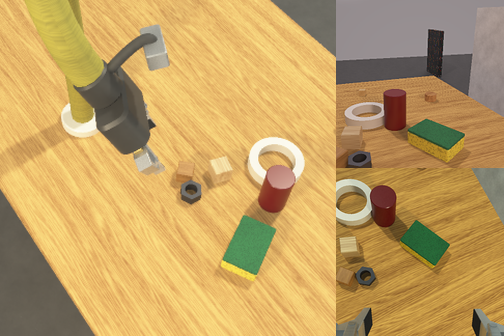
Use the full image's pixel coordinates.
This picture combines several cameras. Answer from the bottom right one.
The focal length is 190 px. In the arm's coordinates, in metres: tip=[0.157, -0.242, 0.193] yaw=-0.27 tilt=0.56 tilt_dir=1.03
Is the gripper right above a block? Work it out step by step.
Block: at (349, 246)
Spot straight below the gripper: (401, 316)
Offset right in the picture ≈ -0.120 m
Offset up in the picture ≈ 0.148 m
Picture right, in the arm's axes = (cos(yaw), sin(yaw)) = (cos(-0.27), sin(-0.27)) = (0.964, -0.267)
Picture up, in the arm's axes = (-sin(yaw), cos(yaw)) = (0.267, 0.964)
Move = offset right × picture right + offset up × picture up = -0.120 × (0.964, -0.267) + 0.148 × (0.267, 0.964) = (-0.076, 0.175) m
Goal = tip + move = (0.157, -0.242) + (-0.076, 0.175) = (0.081, -0.067) m
Distance to move = √((-0.076)² + 0.175²) = 0.191 m
Lined up (within 0.02 m)? 0.191 ≥ 0.02, so no
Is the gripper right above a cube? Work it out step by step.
Cube: at (345, 276)
Spot straight below the gripper: (401, 316)
Offset right in the picture ≈ -0.124 m
Offset up in the picture ≈ 0.082 m
Picture right, in the arm's axes = (cos(yaw), sin(yaw)) = (cos(-0.27), sin(-0.27)) = (0.964, -0.267)
Picture up, in the arm's axes = (-sin(yaw), cos(yaw)) = (0.267, 0.964)
Move = offset right × picture right + offset up × picture up = -0.124 × (0.964, -0.267) + 0.082 × (0.267, 0.964) = (-0.098, 0.112) m
Goal = tip + move = (0.157, -0.242) + (-0.098, 0.112) = (0.059, -0.130) m
Distance to move = √((-0.098)² + 0.112²) = 0.149 m
Lined up (within 0.02 m)? 0.149 ≥ 0.02, so no
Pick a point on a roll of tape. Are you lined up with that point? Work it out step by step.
Roll of tape: at (343, 189)
Spot straight below the gripper: (401, 316)
Offset right in the picture ≈ -0.153 m
Offset up in the picture ≈ 0.301 m
Picture right, in the arm's axes = (cos(yaw), sin(yaw)) = (cos(-0.27), sin(-0.27)) = (0.964, -0.267)
Picture up, in the arm's axes = (-sin(yaw), cos(yaw)) = (0.267, 0.964)
Move = offset right × picture right + offset up × picture up = -0.153 × (0.964, -0.267) + 0.301 × (0.267, 0.964) = (-0.067, 0.331) m
Goal = tip + move = (0.157, -0.242) + (-0.067, 0.331) = (0.090, 0.089) m
Distance to move = √((-0.067)² + 0.331²) = 0.338 m
Lined up (within 0.02 m)? 0.338 ≥ 0.02, so no
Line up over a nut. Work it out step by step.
Nut: at (362, 271)
Spot straight below the gripper: (401, 316)
Offset right in the picture ≈ -0.091 m
Offset up in the picture ≈ 0.098 m
Picture right, in the arm's axes = (cos(yaw), sin(yaw)) = (cos(-0.27), sin(-0.27)) = (0.964, -0.267)
Picture up, in the arm's axes = (-sin(yaw), cos(yaw)) = (0.267, 0.964)
Move = offset right × picture right + offset up × picture up = -0.091 × (0.964, -0.267) + 0.098 × (0.267, 0.964) = (-0.062, 0.119) m
Goal = tip + move = (0.157, -0.242) + (-0.062, 0.119) = (0.095, -0.123) m
Distance to move = √((-0.062)² + 0.119²) = 0.134 m
Lined up before the move (within 0.02 m)? 0.134 ≥ 0.02, so no
